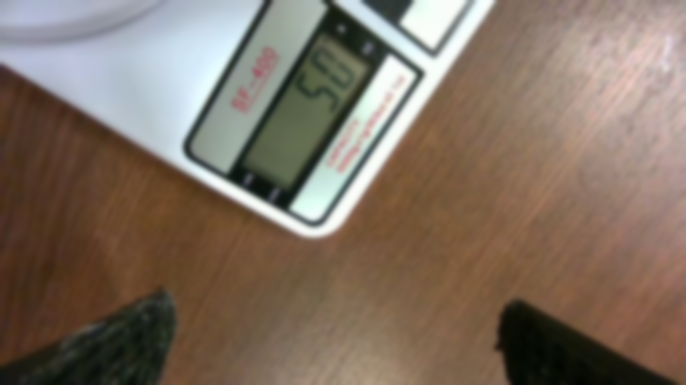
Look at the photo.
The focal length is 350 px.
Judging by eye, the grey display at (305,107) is 0.118 metres from the camera.
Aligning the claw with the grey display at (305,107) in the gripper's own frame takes 0.012 metres left and 0.047 metres up.
